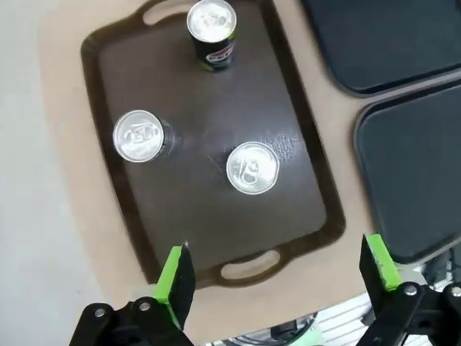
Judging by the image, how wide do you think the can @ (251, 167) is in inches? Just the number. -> 2.0
